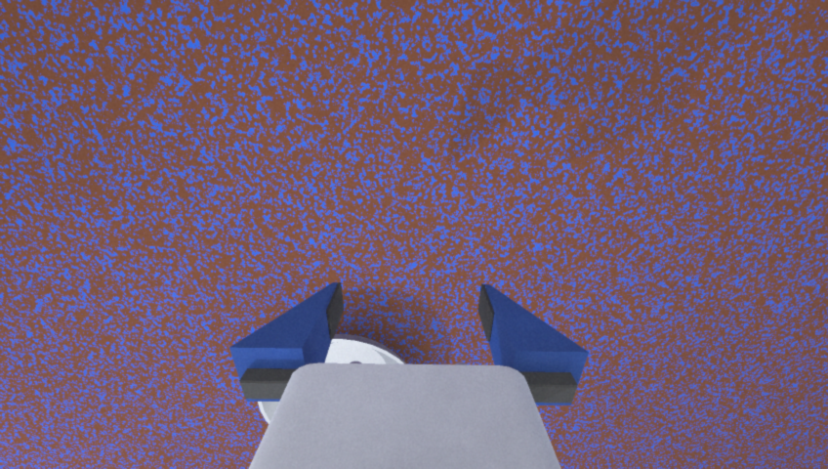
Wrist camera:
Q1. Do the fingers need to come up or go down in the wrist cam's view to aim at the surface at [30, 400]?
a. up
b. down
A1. b.

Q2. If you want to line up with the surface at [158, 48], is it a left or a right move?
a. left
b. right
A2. a.

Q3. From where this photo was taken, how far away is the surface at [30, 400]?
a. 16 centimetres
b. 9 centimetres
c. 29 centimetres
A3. c.

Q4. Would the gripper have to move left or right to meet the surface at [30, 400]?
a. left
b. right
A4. a.

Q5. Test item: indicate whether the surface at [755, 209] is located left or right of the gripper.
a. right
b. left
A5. a.

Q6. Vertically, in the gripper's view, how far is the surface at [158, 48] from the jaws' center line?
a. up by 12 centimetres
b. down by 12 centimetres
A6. a.

